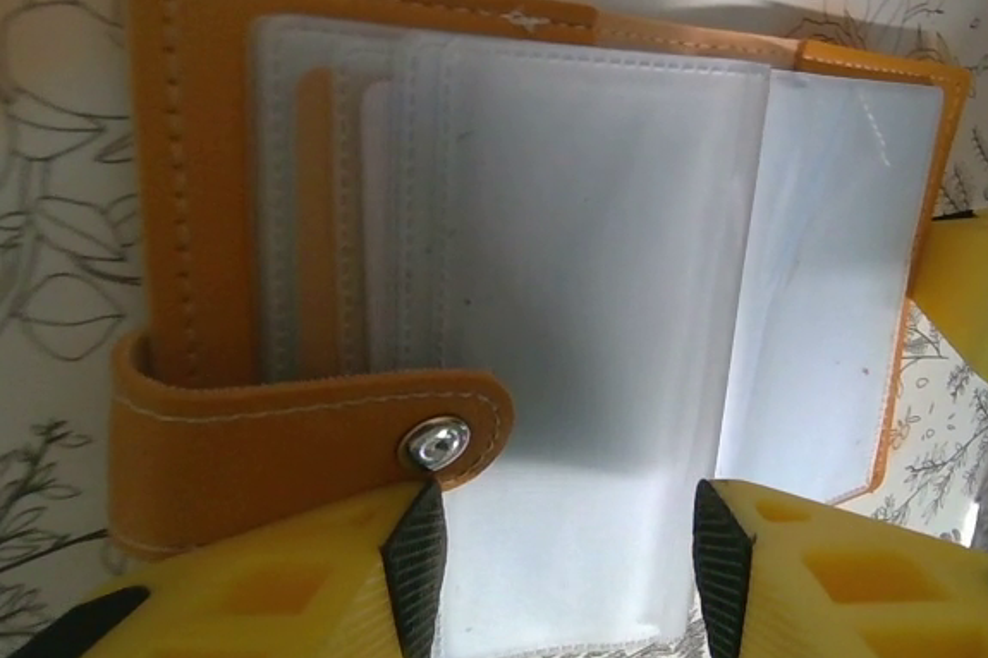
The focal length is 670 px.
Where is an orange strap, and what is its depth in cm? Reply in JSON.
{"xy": [260, 456], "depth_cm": 7.4}
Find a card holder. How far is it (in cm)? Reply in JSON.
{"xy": [207, 162], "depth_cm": 7.1}
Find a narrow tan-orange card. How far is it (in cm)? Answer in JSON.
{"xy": [315, 224], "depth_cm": 7.8}
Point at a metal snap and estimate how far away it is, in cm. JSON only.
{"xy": [439, 445], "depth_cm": 8.6}
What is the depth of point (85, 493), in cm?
7.8
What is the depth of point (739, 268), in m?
0.115
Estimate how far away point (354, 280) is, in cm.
8.2
